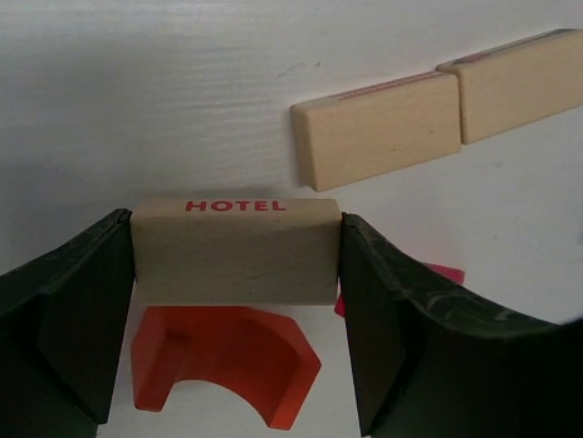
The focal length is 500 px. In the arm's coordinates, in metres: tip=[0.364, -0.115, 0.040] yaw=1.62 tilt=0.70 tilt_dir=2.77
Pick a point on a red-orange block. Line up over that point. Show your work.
Red-orange block: pixel (255, 353)
Going straight down, the gripper lands at: (237, 223)
Offset right in the picture ≈ 0.011 m
Offset up in the picture ≈ -0.058 m
Picture right, in the arm's axes = (cos(yaw), sin(yaw)) = (cos(1.62), sin(1.62)) = (-0.049, 0.999)
Picture up, in the arm's axes = (-sin(yaw), cos(yaw)) = (-0.999, -0.049)
Move = offset right × picture right + offset up × picture up = 0.011 × (-0.049, 0.999) + (-0.058) × (-0.999, -0.049) = (0.057, 0.014) m
Goal = tip + move = (0.364, -0.115) + (0.057, 0.014) = (0.421, -0.101) m
Length of the move = √(0.057² + 0.014²) = 0.059 m
Lined up already (within 0.02 m)? 0.059 ≥ 0.02, so no
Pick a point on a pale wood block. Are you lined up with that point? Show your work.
Pale wood block: pixel (205, 252)
Going straight down, the gripper lands at: (237, 223)
Offset right in the picture ≈ -0.011 m
Offset up in the picture ≈ -0.004 m
Picture right, in the arm's axes = (cos(yaw), sin(yaw)) = (cos(1.62), sin(1.62)) = (-0.049, 0.999)
Picture up, in the arm's axes = (-sin(yaw), cos(yaw)) = (-0.999, -0.049)
Move = offset right × picture right + offset up × picture up = -0.011 × (-0.049, 0.999) + (-0.004) × (-0.999, -0.049) = (0.005, -0.011) m
Goal = tip + move = (0.364, -0.115) + (0.005, -0.011) = (0.369, -0.126) m
Length of the move = √(0.005² + (-0.011)²) = 0.012 m
Lined up (within 0.02 m)? 0.012 < 0.02, so yes
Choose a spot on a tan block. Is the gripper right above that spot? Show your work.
Tan block: pixel (523, 82)
Going straight down, the gripper lands at: (237, 223)
Offset right in the picture ≈ 0.114 m
Offset up in the picture ≈ 0.038 m
Picture right, in the arm's axes = (cos(yaw), sin(yaw)) = (cos(1.62), sin(1.62)) = (-0.049, 0.999)
Picture up, in the arm's axes = (-sin(yaw), cos(yaw)) = (-0.999, -0.049)
Move = offset right × picture right + offset up × picture up = 0.114 × (-0.049, 0.999) + 0.038 × (-0.999, -0.049) = (-0.044, 0.112) m
Goal = tip + move = (0.364, -0.115) + (-0.044, 0.112) = (0.320, -0.003) m
Length of the move = √((-0.044)² + 0.112²) = 0.120 m
Lined up (within 0.02 m)? 0.120 ≥ 0.02, so no
